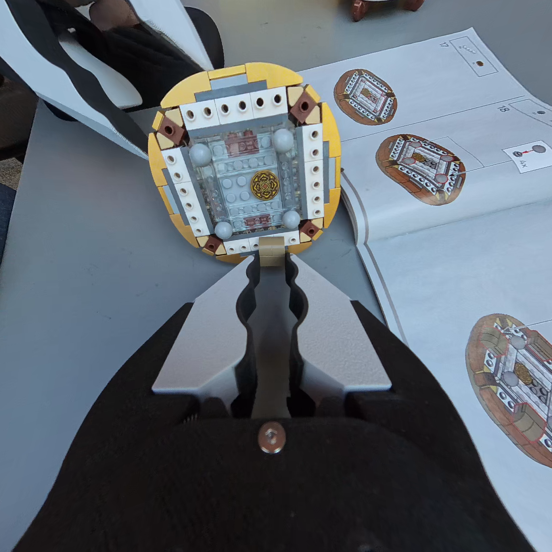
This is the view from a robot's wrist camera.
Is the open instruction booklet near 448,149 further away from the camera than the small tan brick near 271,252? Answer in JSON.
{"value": true}
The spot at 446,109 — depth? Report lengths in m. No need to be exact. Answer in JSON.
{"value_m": 0.19}
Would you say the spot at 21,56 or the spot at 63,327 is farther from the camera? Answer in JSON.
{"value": "spot at 63,327"}
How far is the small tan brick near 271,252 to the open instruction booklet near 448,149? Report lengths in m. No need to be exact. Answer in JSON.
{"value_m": 0.15}
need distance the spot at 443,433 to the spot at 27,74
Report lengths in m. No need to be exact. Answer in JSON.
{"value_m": 0.22}
